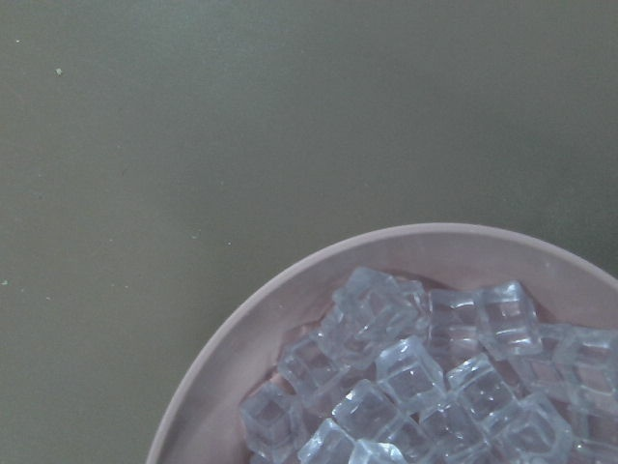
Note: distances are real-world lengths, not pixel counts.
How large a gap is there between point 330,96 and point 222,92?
2.53 inches

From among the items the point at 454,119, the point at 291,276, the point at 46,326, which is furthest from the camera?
the point at 454,119

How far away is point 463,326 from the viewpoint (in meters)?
0.188

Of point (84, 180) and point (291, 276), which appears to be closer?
point (291, 276)

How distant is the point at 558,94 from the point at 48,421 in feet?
1.114

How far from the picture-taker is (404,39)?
0.913 ft

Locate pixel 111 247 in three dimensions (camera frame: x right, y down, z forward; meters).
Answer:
(-0.108, 0.007, 0.245)

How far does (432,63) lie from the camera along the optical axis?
0.903 feet

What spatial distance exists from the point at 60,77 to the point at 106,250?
0.361 feet

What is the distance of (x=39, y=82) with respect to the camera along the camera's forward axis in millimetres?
264

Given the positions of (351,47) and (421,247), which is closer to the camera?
(421,247)

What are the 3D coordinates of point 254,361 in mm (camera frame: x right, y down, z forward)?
(-22, 51, 181)

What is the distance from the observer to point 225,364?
170 mm

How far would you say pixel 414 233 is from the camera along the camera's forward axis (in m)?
0.173

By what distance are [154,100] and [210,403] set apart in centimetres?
18.0

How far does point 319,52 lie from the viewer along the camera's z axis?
274 millimetres

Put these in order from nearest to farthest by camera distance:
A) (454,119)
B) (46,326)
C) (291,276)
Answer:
1. (291,276)
2. (46,326)
3. (454,119)

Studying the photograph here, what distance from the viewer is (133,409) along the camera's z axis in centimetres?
22.8

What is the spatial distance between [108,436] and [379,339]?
148 mm

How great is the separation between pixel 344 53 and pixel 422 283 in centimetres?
15.9

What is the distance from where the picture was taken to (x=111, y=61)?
26.9 cm

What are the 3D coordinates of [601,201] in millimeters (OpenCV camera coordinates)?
(169, -19, 260)

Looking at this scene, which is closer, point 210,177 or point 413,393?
point 413,393
